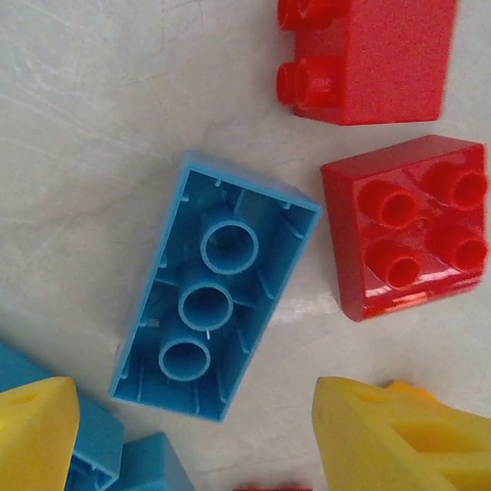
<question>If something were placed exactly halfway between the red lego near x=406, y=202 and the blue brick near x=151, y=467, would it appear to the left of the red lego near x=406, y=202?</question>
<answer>yes</answer>
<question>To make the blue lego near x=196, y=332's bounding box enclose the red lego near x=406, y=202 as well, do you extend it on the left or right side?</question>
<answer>right</answer>
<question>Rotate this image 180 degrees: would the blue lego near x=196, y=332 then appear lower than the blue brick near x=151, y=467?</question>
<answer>yes</answer>
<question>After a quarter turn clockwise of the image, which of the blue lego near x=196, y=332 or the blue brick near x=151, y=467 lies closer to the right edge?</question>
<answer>the blue lego</answer>
